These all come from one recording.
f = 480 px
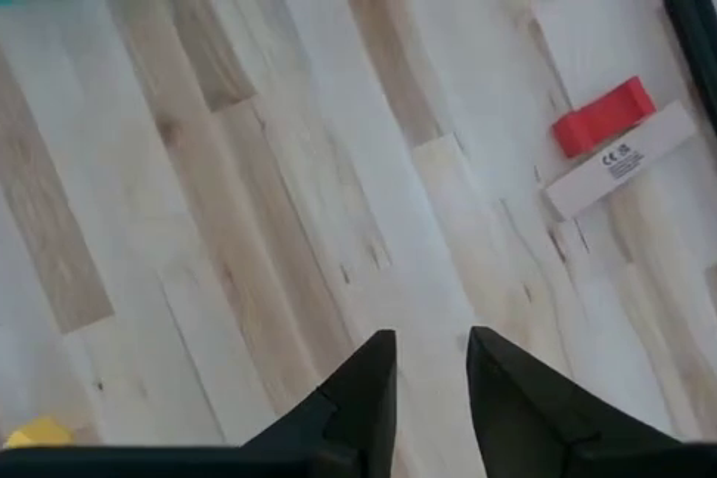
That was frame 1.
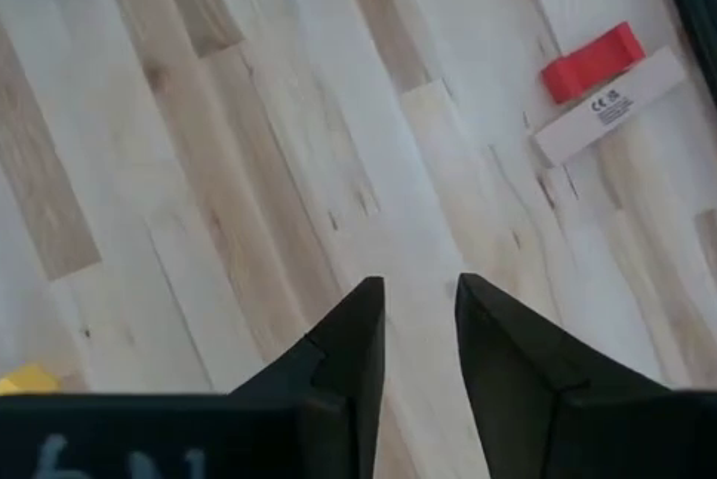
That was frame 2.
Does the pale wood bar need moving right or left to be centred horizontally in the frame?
Left
